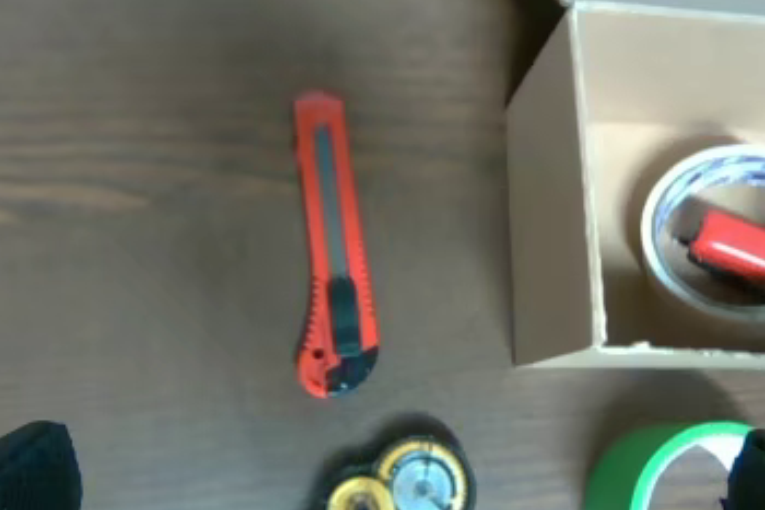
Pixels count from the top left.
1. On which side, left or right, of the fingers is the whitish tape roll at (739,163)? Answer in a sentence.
I'd say right.
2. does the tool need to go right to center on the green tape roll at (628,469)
yes
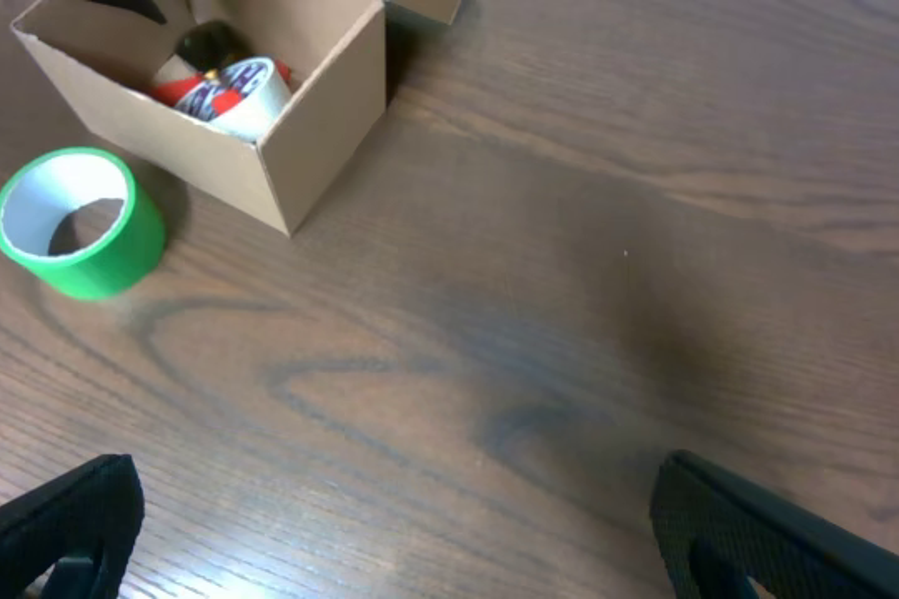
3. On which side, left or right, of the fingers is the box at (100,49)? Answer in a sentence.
I'd say left.
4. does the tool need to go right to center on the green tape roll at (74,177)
no
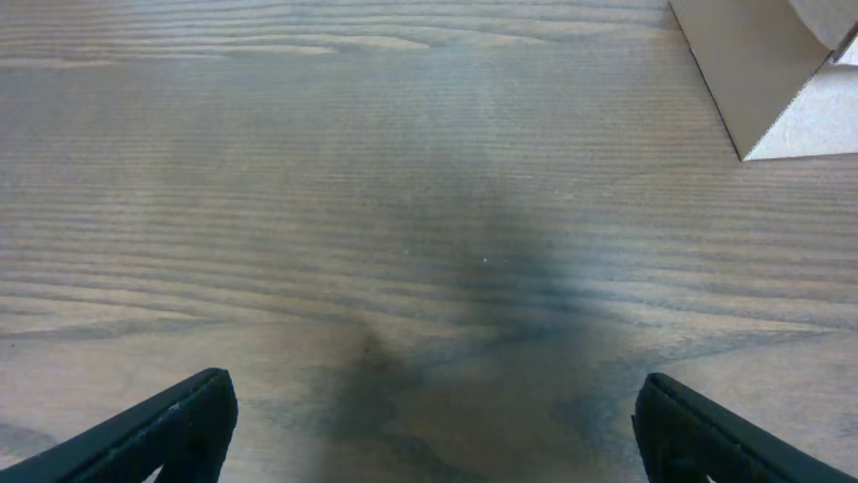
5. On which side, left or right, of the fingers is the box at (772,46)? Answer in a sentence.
I'd say right.
